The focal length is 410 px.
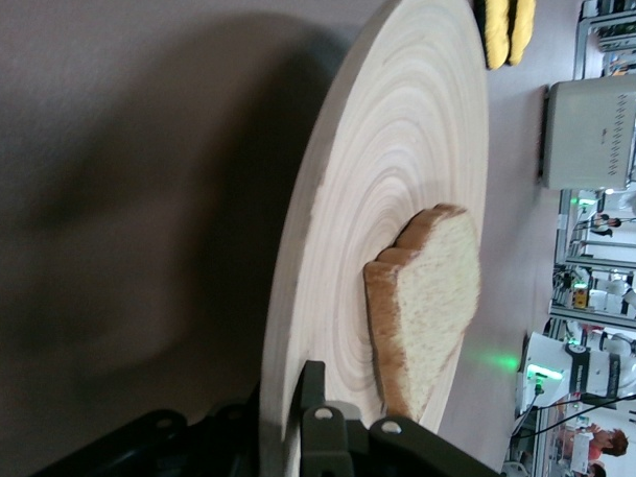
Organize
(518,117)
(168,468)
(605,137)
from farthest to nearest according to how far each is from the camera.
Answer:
(605,137) > (518,117) > (168,468)

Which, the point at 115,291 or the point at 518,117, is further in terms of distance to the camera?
the point at 518,117

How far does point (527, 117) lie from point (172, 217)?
80.2 cm

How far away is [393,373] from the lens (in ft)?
0.787

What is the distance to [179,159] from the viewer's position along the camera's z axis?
0.148 metres

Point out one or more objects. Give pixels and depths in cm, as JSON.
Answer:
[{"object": "bread", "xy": [429, 305], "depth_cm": 25.7}, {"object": "plate", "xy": [398, 200], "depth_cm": 24.4}]

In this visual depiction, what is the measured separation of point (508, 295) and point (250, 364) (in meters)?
0.718

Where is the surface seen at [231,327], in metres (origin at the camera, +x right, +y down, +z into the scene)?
(-0.038, 0.039, 0.177)

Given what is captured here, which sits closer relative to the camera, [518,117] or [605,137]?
[518,117]

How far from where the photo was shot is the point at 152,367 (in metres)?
0.146

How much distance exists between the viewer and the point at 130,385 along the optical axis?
0.457 feet

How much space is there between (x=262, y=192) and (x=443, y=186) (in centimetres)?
15.7

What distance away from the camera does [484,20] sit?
42.4 cm

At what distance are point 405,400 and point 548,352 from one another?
101.1 cm

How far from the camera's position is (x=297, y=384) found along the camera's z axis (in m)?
0.128

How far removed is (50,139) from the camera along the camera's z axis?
0.365ft

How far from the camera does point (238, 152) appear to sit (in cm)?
17.1

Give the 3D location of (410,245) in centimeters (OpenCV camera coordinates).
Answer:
(5.5, 0.4, 24.2)
